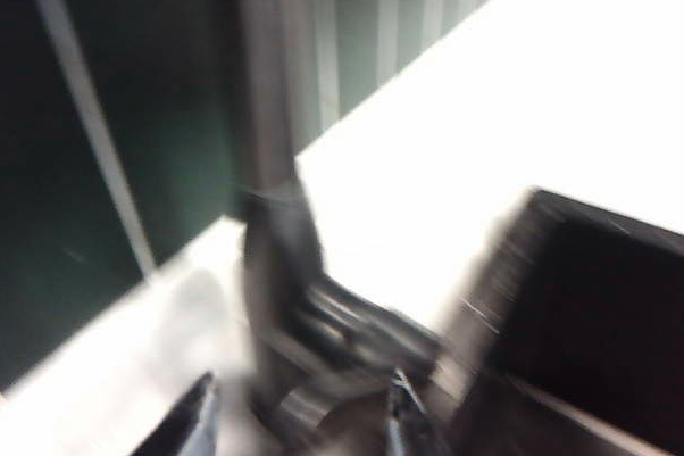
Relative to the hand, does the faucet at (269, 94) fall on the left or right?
Going by the photo, left.
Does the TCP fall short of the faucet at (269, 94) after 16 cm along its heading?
No.
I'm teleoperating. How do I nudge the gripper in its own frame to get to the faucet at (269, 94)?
It's 1.7 cm left, 2.7 cm up and 8.6 cm forward.
